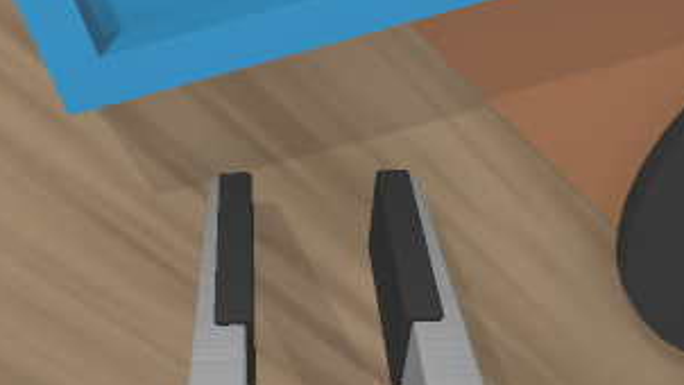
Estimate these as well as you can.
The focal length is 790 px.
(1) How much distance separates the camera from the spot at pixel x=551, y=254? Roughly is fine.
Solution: approximately 6 in
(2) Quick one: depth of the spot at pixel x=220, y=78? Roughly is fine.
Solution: approximately 5 in
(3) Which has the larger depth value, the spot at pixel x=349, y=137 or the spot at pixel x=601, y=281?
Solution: the spot at pixel x=601, y=281
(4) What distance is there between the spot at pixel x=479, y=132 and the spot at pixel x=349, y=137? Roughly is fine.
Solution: approximately 1 in
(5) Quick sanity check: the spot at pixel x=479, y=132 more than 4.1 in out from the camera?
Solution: yes
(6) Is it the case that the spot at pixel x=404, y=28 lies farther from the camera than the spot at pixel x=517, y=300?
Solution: no
